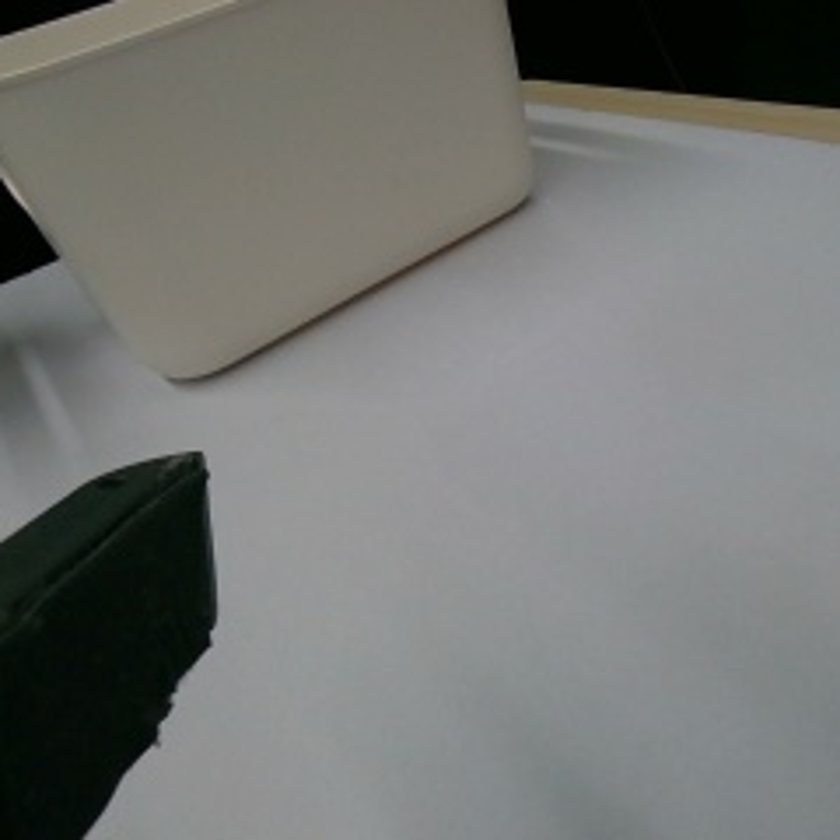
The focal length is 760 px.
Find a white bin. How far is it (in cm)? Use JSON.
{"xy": [246, 148], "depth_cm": 32.5}
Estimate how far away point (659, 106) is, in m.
0.51
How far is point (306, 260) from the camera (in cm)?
36.3
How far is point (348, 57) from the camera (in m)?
0.34
